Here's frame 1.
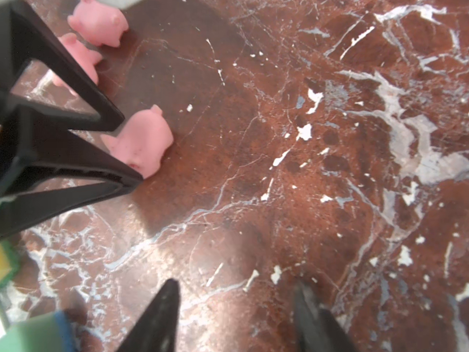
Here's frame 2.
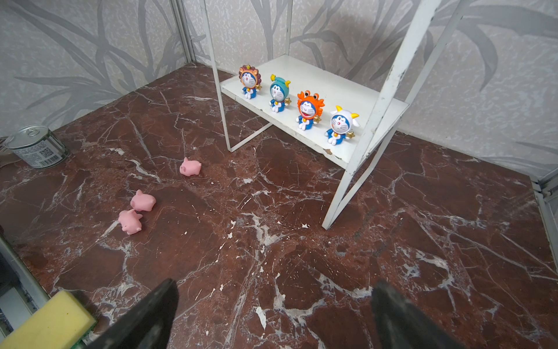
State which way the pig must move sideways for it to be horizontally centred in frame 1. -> Right
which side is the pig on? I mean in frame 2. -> Left
